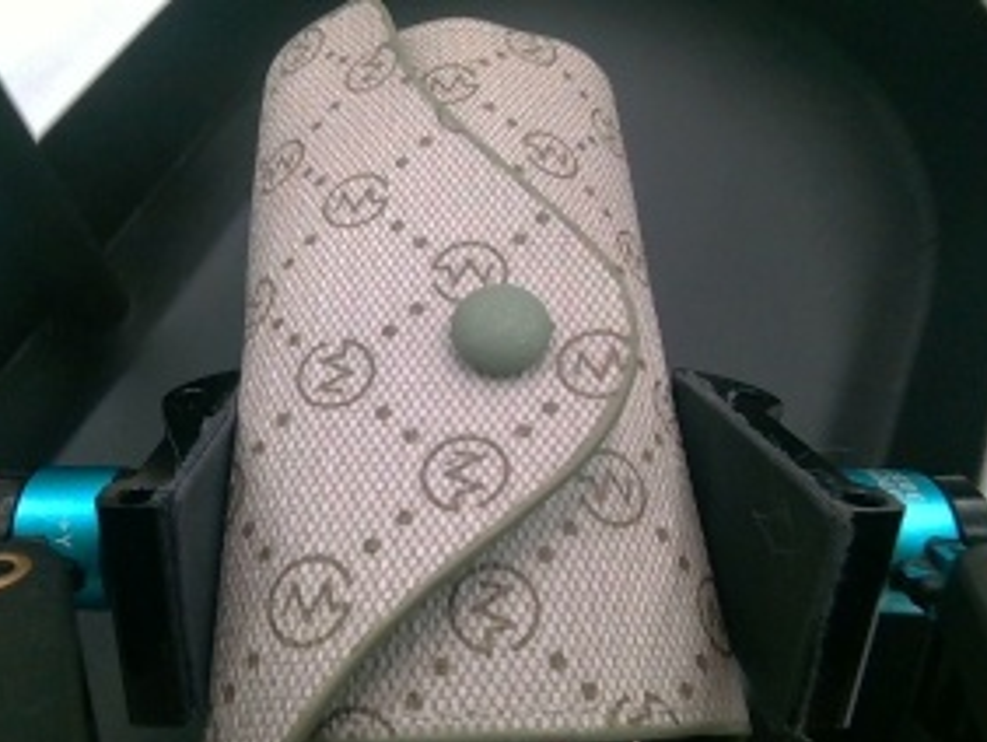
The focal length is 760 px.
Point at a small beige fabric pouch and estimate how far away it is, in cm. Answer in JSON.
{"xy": [460, 421], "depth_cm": 7.7}
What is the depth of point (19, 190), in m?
0.113
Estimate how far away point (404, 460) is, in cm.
7.6
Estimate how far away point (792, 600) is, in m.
0.071
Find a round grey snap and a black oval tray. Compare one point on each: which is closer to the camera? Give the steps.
Round grey snap: pixel (502, 334), depth ≈ 7.8 cm
Black oval tray: pixel (848, 211), depth ≈ 15.2 cm
Depths: 7.8 < 15.2
Closer: round grey snap
